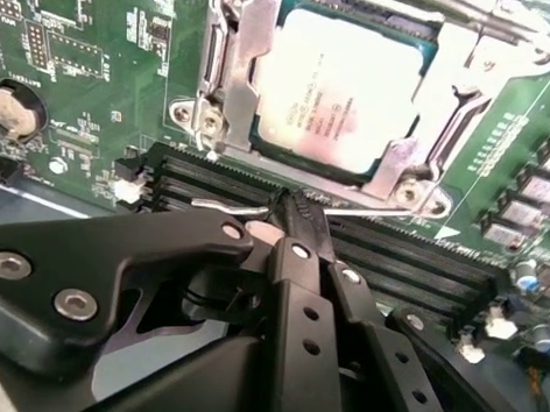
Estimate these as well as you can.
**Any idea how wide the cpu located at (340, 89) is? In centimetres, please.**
Around 4.7 centimetres

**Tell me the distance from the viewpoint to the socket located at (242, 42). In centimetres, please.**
Around 13.2 centimetres

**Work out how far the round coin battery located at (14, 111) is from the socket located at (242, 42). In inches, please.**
Around 3.9 inches

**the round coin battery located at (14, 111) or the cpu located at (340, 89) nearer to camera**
The cpu

